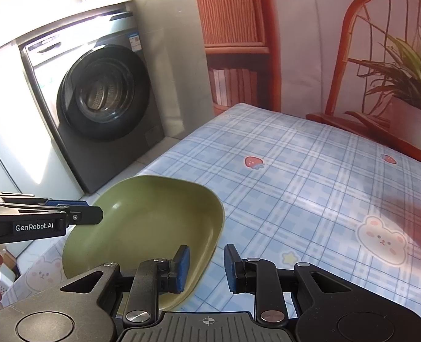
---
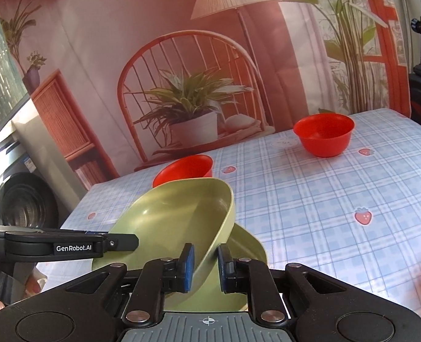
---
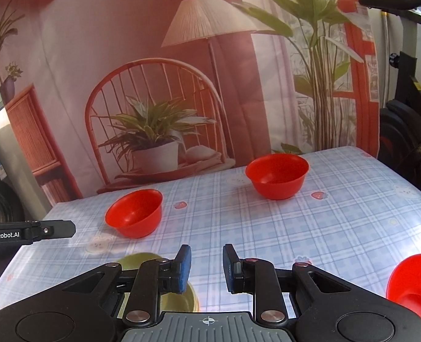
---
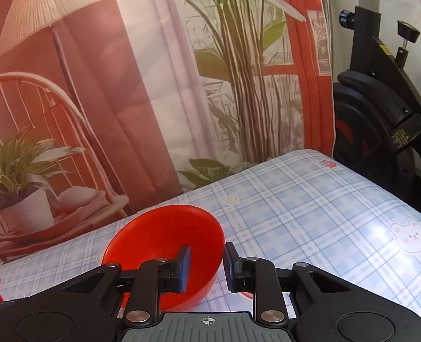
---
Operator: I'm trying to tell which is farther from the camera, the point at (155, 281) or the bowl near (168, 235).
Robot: the bowl near (168, 235)
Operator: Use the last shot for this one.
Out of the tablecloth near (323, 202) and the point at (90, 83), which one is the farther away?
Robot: the point at (90, 83)
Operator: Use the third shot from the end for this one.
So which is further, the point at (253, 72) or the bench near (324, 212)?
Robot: the point at (253, 72)
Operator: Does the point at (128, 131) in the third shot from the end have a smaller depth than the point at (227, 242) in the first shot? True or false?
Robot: false
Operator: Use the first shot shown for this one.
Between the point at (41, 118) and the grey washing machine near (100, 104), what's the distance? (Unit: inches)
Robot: about 13.0 in
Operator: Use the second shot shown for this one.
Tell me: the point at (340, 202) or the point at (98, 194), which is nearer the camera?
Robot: the point at (340, 202)
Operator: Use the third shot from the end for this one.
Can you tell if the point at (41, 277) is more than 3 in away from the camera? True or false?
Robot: true
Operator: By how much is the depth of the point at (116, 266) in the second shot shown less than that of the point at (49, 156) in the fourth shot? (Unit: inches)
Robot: 10.3 in
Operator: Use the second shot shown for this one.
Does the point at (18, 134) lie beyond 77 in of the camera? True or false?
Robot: false
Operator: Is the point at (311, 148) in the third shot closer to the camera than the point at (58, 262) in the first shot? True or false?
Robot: false
